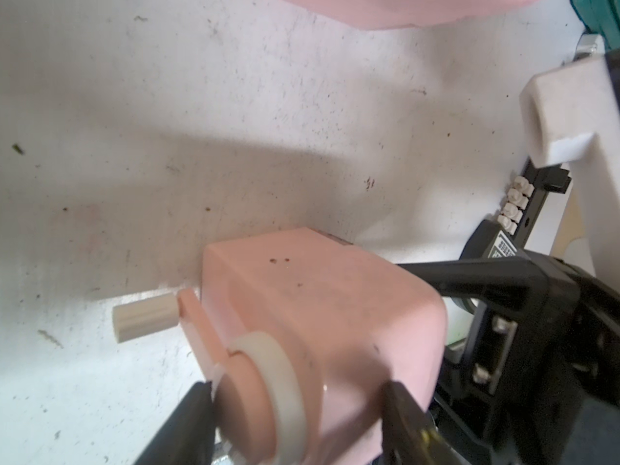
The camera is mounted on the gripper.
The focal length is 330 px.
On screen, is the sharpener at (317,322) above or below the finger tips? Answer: above
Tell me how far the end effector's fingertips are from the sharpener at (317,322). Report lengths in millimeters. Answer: 25
